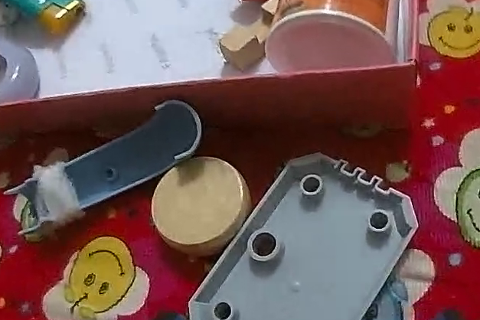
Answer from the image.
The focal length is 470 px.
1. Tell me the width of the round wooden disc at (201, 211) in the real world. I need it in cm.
3.1 centimetres
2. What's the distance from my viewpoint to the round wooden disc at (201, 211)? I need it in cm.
13.8 centimetres
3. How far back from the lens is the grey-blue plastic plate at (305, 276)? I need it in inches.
5.3 inches
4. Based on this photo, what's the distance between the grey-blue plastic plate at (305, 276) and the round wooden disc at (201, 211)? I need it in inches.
1.4 inches
